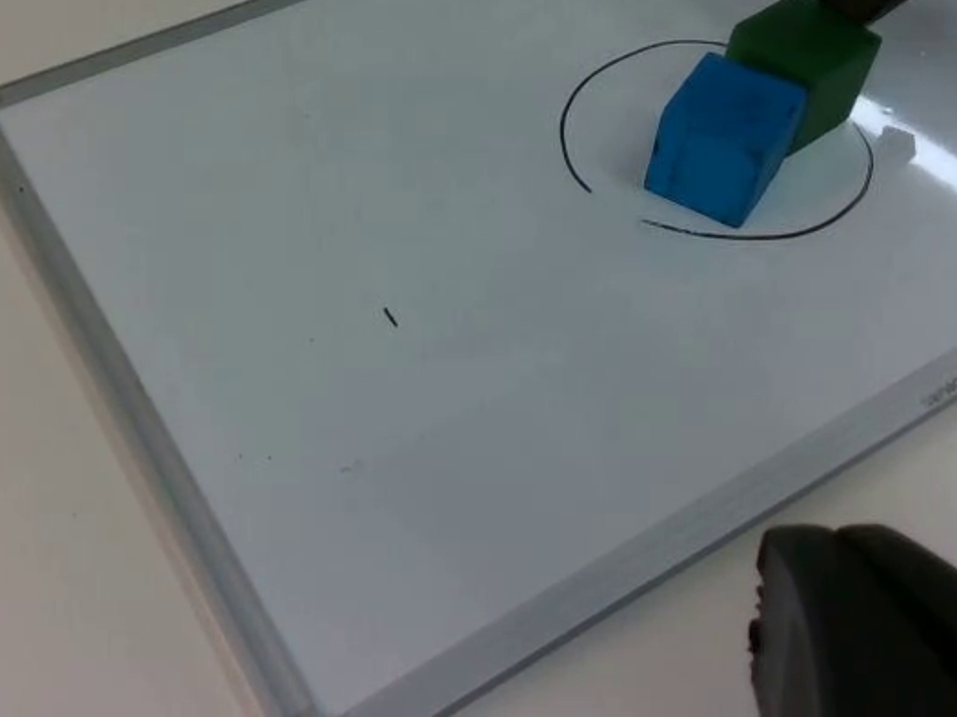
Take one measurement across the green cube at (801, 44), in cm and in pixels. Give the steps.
Real size ≈ 6.7 cm
Edges: (775, 4), (848, 115)
Size in pixels = √((848 − 775)² + (115 − 4)²) = 133 px
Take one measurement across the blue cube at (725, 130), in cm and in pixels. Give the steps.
Real size ≈ 6.5 cm
Edges: (692, 208), (752, 71)
Size in pixels = √((752 − 692)² + (208 − 71)²) = 150 px
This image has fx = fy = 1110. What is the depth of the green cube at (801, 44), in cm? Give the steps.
Distance from the camera = focal length × real size ÷ size in pixels = 1110 × 6.7 ÷ 133 = 55.9 cm
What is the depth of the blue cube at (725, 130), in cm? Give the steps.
Distance from the camera = focal length × real size ÷ size in pixels = 1110 × 6.5 ÷ 150 = 48.1 cm
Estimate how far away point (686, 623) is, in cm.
39.8
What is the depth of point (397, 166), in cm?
54.6
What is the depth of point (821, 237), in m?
0.512
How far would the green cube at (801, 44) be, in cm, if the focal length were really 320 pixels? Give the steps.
Distance from the camera = focal length × real size ÷ size in pixels = 320 × 6.7 ÷ 133 = 16.1 cm
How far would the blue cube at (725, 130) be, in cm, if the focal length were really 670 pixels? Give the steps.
Distance from the camera = focal length × real size ÷ size in pixels = 670 × 6.5 ÷ 150 = 29.0 cm
